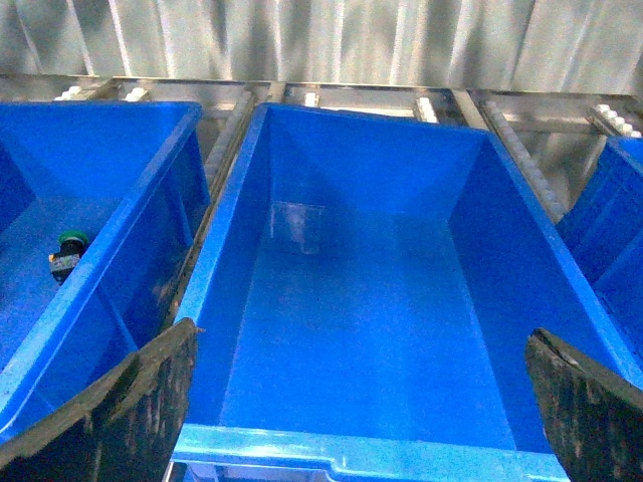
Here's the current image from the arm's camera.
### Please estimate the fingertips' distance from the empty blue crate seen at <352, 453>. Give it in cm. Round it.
approx. 15 centimeters

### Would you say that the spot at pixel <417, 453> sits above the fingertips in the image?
no

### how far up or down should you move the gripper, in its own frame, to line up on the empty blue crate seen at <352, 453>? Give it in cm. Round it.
down by 14 centimeters

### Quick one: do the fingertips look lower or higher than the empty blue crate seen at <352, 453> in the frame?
higher

